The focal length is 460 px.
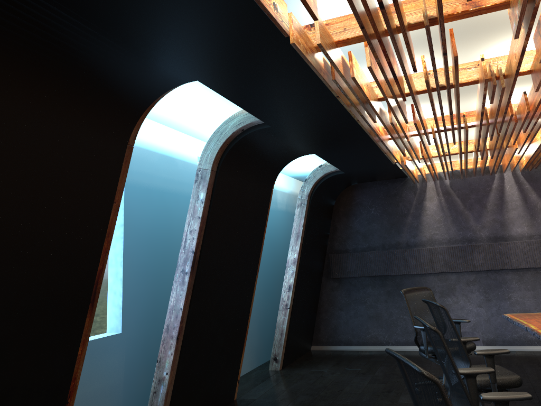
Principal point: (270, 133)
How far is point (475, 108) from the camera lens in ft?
21.4

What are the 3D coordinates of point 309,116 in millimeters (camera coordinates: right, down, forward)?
(383, -172, 4567)

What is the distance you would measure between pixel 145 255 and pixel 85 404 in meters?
1.61

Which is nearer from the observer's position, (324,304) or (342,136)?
(342,136)

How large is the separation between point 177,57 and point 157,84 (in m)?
0.43

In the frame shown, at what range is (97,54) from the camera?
2922 millimetres

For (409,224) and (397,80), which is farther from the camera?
(409,224)

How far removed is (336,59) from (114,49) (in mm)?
1444

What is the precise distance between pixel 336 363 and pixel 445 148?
12.8ft

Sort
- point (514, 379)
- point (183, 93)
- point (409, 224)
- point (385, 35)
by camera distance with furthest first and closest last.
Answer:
point (409, 224) > point (183, 93) > point (514, 379) > point (385, 35)

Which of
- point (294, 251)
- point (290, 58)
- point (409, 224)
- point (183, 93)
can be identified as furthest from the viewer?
point (409, 224)

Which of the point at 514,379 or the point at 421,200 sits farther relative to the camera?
the point at 421,200

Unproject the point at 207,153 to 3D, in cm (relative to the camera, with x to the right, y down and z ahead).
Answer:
(-67, 21, 494)

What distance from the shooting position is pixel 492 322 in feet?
25.7

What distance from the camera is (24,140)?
9.19ft

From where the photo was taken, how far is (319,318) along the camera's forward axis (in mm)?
8940

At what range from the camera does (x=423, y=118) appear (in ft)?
15.7

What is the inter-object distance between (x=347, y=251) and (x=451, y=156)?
3029 mm

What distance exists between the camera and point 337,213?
9.26 m

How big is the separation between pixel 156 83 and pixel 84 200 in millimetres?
977

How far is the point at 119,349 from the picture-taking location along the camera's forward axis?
487cm

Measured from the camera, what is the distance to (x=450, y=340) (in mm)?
4285

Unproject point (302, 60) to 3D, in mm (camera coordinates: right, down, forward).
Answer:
(226, -519, 3275)
